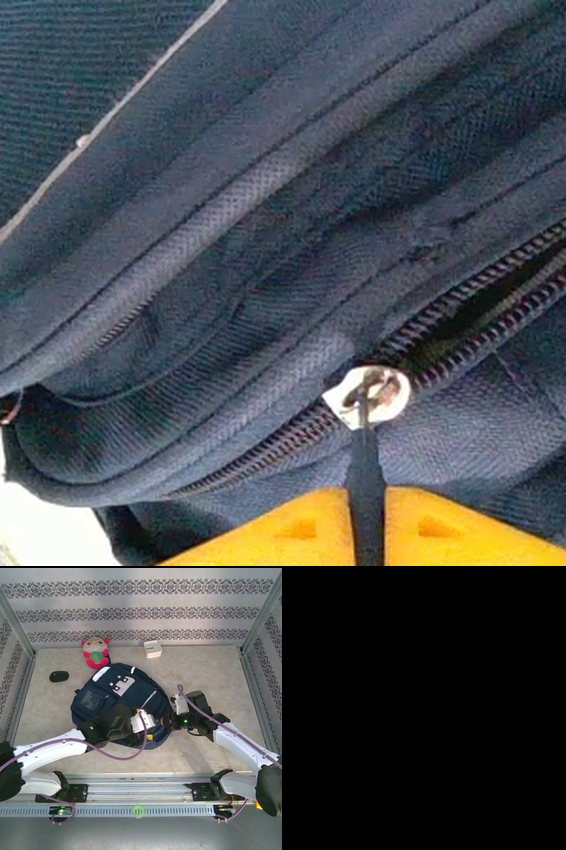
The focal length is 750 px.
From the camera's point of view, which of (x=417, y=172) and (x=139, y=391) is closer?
(x=417, y=172)

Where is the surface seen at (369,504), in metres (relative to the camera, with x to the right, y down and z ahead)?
(0.010, 0.025, 0.086)

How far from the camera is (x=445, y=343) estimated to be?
0.366ft

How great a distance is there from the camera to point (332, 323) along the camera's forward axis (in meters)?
0.114

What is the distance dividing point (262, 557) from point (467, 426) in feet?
0.185

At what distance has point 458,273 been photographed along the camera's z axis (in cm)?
10.8

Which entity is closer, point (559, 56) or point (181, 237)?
point (559, 56)

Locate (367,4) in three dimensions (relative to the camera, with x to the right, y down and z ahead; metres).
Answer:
(0.014, -0.044, 0.116)

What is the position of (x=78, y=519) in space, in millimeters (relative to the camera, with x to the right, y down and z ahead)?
(-85, 99, 326)

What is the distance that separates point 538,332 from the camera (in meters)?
0.119

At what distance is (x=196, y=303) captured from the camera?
137 millimetres

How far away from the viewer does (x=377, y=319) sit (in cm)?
11.2

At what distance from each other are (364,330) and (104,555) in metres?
0.239

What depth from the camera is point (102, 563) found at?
12.29 inches

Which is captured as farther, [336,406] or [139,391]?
[139,391]

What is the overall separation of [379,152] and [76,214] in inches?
2.68

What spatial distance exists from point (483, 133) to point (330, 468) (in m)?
0.064

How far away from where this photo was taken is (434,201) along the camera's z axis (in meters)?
0.109

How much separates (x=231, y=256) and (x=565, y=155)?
0.191 ft

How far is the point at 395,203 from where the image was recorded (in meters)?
0.114
